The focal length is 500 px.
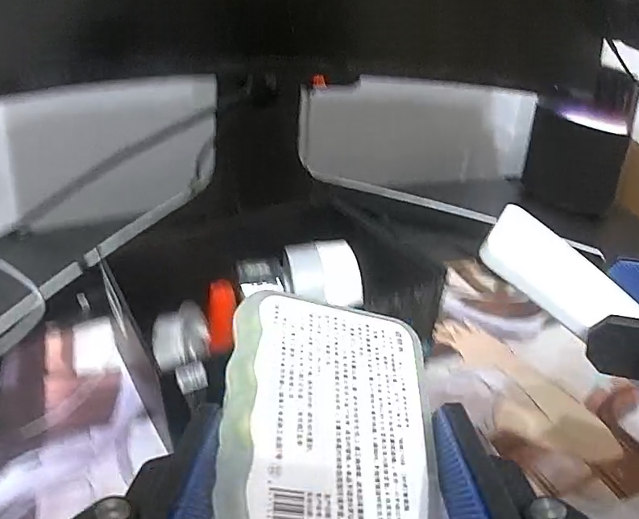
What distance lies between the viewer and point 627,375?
121 millimetres

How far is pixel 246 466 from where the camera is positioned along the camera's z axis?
0.311 feet

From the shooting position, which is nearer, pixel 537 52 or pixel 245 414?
pixel 245 414

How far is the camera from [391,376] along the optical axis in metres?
0.122

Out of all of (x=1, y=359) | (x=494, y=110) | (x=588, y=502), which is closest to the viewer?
(x=588, y=502)

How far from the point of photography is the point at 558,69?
403mm

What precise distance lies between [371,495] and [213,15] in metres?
0.285

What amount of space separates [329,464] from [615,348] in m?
0.089

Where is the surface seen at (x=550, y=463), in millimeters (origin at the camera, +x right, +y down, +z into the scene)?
(133, 116, 244)

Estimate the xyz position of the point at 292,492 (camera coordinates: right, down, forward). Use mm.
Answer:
(-6, 47, 93)

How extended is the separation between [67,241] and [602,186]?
2.069 ft

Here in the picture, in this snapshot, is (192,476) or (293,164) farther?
(293,164)

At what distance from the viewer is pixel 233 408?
0.106 metres

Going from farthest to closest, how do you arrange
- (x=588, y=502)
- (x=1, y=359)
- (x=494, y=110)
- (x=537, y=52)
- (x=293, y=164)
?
(x=494, y=110) > (x=293, y=164) > (x=537, y=52) > (x=1, y=359) > (x=588, y=502)

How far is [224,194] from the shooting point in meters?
0.498

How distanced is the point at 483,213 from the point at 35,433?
0.501m

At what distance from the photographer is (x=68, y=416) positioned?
25.4cm

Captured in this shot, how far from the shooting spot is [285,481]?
3.72 inches

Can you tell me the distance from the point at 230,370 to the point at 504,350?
0.273 meters

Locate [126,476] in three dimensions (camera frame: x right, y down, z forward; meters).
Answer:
(-0.100, 0.110, 0.223)

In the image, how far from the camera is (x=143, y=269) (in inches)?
11.65

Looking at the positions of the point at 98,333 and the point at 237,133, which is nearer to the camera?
the point at 98,333

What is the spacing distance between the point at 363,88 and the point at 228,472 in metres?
0.670
